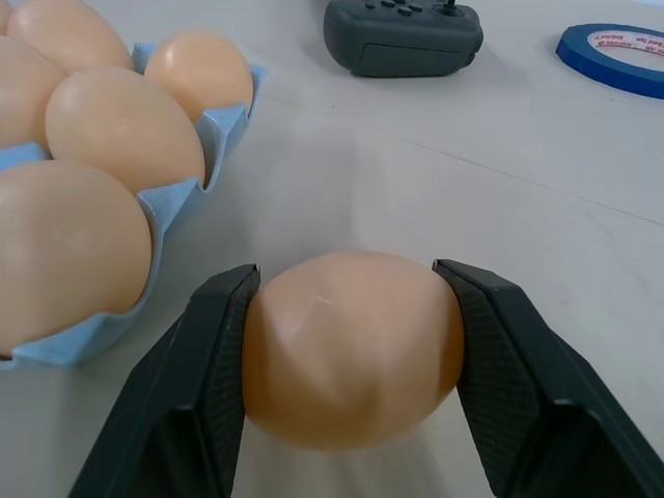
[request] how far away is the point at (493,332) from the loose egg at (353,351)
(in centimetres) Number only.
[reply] 2.4
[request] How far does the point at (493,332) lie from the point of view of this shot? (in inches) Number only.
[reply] 2.7
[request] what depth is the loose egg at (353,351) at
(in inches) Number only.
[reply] 2.9
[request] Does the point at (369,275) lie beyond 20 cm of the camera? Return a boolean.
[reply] false
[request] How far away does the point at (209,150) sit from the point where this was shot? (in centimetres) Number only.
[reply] 14.0
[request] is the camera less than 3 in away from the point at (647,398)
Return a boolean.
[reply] false
